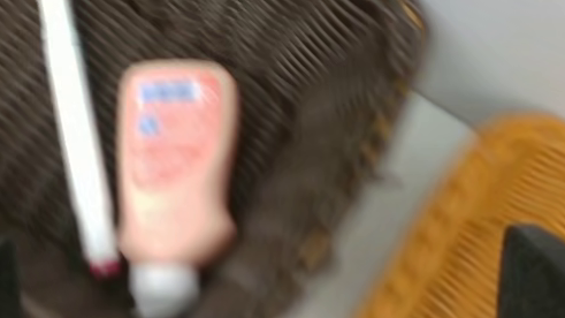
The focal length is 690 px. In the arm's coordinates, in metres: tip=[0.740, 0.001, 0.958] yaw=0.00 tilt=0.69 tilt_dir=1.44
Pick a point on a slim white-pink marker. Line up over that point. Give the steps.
Slim white-pink marker: at (77, 133)
Going straight down, the gripper lands at: (199, 285)
Gap right in the picture ≈ -0.058 m
Gap up in the picture ≈ 0.071 m
Picture right, in the arm's axes = (cos(yaw), sin(yaw)) = (cos(0.00), sin(0.00)) = (1.000, 0.000)
Picture up, in the arm's axes = (-sin(yaw), cos(yaw)) = (0.000, 1.000)
Move = gap right * picture right + gap up * picture up = -0.058 * (1.000, 0.000) + 0.071 * (0.000, 1.000) = (-0.058, 0.071) m
Goal = tip + move = (0.740, 0.001) + (-0.058, 0.071) = (0.682, 0.072) m
Length of the move = sqrt((-0.058)^2 + 0.071^2) = 0.092 m
Already lined up (within 0.02 m)? 0.092 >= 0.02, so no
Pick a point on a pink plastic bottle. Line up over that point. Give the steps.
Pink plastic bottle: at (174, 156)
Going straight down, the gripper lands at: (199, 285)
Gap right in the picture ≈ -0.012 m
Gap up in the picture ≈ 0.055 m
Picture right, in the arm's axes = (cos(yaw), sin(yaw)) = (cos(0.00), sin(0.00)) = (1.000, 0.000)
Picture up, in the arm's axes = (-sin(yaw), cos(yaw)) = (0.000, 1.000)
Move = gap right * picture right + gap up * picture up = -0.012 * (1.000, 0.000) + 0.055 * (0.000, 1.000) = (-0.012, 0.055) m
Goal = tip + move = (0.740, 0.001) + (-0.012, 0.055) = (0.728, 0.056) m
Length of the move = sqrt((-0.012)^2 + 0.055^2) = 0.056 m
Already lined up (within 0.02 m)? 0.056 >= 0.02, so no
